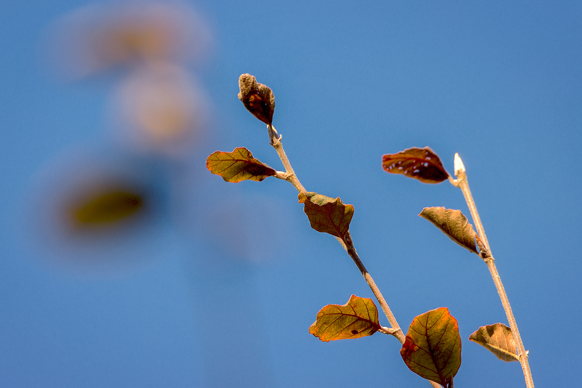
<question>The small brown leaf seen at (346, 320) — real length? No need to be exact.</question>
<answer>Estimated 29 mm.</answer>
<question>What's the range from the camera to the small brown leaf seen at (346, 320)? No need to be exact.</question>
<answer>Approximately 261 mm.</answer>
